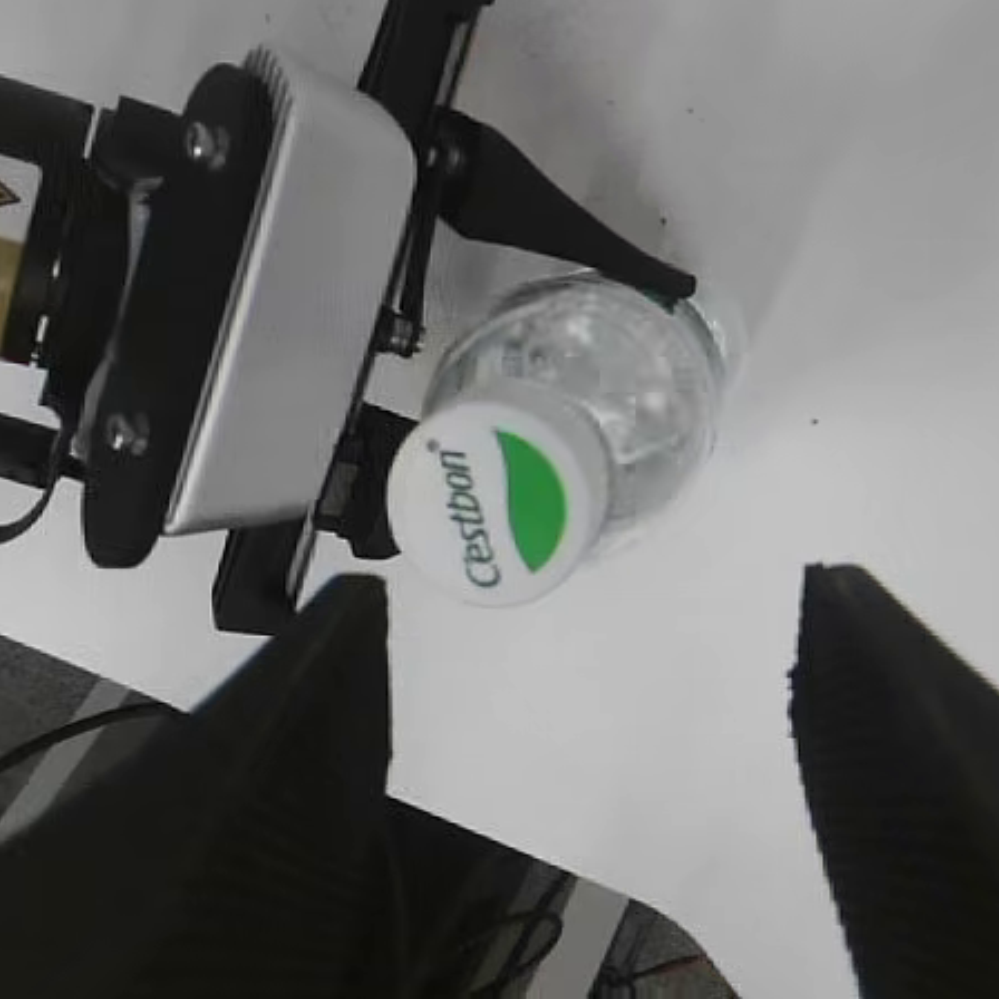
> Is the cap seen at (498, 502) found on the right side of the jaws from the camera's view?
Nope.
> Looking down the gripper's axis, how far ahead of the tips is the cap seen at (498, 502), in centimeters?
3.8
